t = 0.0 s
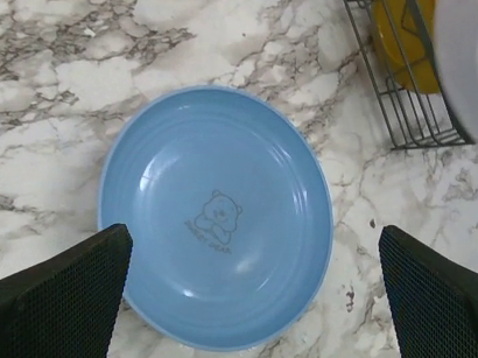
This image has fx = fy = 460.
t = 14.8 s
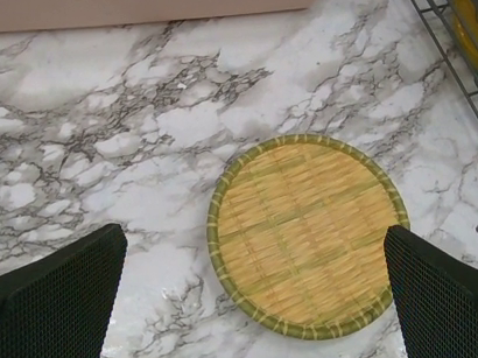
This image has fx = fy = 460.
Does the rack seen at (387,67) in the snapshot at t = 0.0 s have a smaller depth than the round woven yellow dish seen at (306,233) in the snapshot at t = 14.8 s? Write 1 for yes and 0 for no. 0
